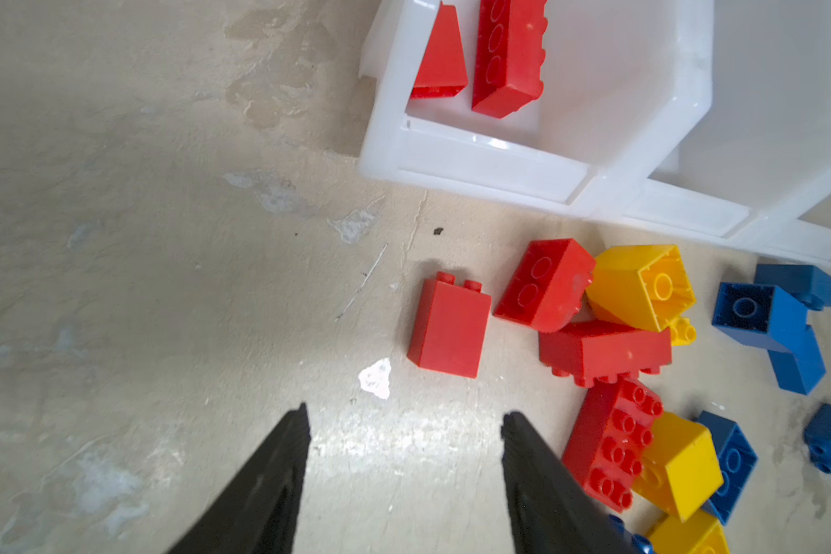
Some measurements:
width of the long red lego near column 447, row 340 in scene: 34 millimeters.
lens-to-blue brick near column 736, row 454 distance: 224 millimeters.
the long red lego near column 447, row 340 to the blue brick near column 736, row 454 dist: 211 millimeters.
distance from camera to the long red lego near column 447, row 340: 169 millimeters.
